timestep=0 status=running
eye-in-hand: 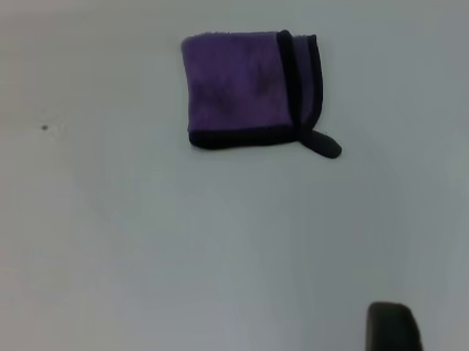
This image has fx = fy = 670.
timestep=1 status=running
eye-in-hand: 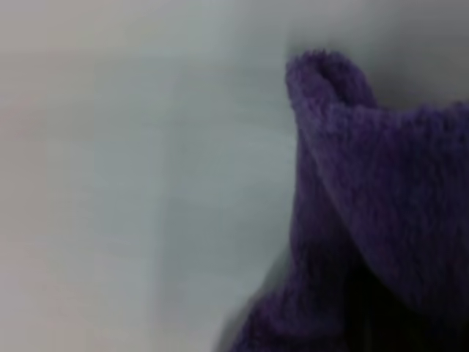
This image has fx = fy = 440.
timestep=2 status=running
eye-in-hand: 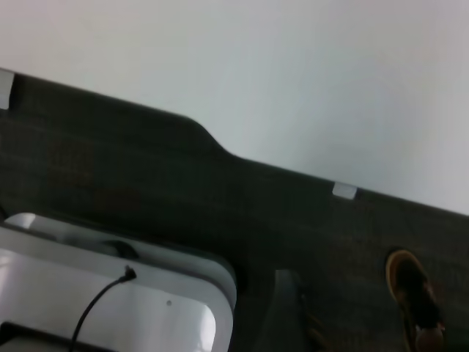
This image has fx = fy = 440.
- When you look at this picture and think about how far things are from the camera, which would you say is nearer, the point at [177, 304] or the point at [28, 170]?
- the point at [177, 304]
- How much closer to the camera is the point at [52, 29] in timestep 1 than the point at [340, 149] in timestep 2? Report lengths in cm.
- 31 centimeters
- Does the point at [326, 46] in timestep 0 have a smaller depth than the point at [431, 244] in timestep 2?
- yes
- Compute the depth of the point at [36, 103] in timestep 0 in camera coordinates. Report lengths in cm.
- around 59 centimeters
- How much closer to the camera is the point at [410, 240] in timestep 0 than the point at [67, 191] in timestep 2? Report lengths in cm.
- 73 centimeters
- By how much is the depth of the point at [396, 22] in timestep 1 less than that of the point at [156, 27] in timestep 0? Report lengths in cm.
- 52 centimeters
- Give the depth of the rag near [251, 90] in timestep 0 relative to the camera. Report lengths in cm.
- around 58 centimeters
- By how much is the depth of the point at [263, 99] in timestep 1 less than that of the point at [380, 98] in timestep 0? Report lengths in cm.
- 47 centimeters
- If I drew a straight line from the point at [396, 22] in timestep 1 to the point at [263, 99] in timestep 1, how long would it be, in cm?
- around 4 centimeters
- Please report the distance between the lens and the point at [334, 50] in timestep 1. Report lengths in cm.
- around 11 centimeters
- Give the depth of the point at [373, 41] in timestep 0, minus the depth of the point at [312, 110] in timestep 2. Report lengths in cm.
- 19 centimeters
